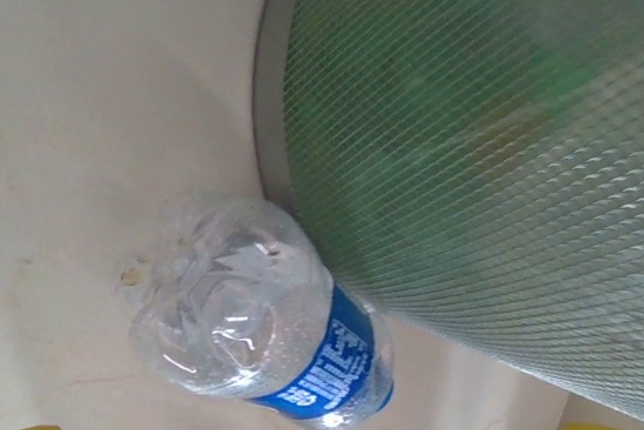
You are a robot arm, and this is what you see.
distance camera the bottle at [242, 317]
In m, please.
That's 0.147 m.
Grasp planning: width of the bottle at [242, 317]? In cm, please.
Around 5.2 cm across.
